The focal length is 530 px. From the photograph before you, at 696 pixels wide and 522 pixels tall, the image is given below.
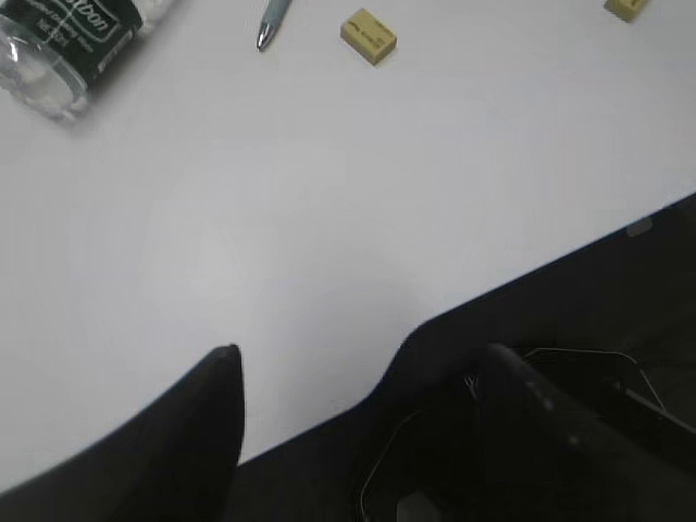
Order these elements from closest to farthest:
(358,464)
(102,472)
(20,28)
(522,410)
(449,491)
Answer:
1. (102,472)
2. (522,410)
3. (20,28)
4. (449,491)
5. (358,464)

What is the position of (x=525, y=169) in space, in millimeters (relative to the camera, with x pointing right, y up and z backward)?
(112, 45, -338)

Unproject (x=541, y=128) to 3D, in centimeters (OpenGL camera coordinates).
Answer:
(12.4, 7.2, -34.6)

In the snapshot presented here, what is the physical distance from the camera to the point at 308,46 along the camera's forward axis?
1.161ft

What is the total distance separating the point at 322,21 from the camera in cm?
35.9

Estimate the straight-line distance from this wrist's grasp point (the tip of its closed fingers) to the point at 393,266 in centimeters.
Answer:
19.9

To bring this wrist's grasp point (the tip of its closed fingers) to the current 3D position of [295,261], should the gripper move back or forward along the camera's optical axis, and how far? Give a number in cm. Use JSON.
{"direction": "forward", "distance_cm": 19.5}

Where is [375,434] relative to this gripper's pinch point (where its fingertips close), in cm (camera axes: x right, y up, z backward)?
(4.7, -31.6, -85.4)

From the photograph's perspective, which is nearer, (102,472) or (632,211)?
(102,472)

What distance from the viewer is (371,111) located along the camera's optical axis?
34.4 centimetres

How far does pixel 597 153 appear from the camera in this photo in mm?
344

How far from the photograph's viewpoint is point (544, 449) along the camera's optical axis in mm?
84

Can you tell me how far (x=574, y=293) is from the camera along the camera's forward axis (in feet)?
3.496

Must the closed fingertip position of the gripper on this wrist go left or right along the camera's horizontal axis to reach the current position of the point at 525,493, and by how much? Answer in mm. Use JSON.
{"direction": "right", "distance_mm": 28}

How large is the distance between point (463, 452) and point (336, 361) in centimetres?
67.9

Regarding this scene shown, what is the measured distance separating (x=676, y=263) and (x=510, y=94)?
93.9cm

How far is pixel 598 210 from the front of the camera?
33.3 centimetres

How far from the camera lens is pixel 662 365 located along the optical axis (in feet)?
3.404

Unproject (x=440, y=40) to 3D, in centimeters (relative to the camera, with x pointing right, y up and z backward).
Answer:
(6.2, 13.4, -36.0)

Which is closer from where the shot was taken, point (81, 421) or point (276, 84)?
point (81, 421)

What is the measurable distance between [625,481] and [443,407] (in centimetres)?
89.9

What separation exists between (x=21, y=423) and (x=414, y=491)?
727 millimetres

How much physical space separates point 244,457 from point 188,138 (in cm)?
18.9

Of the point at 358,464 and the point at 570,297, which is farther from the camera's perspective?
the point at 570,297

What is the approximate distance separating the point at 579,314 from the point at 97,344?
96.4 centimetres

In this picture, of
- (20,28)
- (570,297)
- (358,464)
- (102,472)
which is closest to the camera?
(102,472)

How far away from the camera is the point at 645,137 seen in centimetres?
34.8
